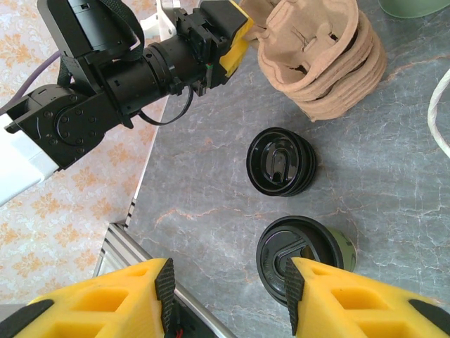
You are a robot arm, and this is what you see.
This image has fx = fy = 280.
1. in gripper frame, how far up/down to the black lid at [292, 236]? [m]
Down: 0.102 meters.
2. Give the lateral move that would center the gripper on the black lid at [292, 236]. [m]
Right: 0.062 meters.
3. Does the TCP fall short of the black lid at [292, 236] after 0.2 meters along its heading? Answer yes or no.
No.
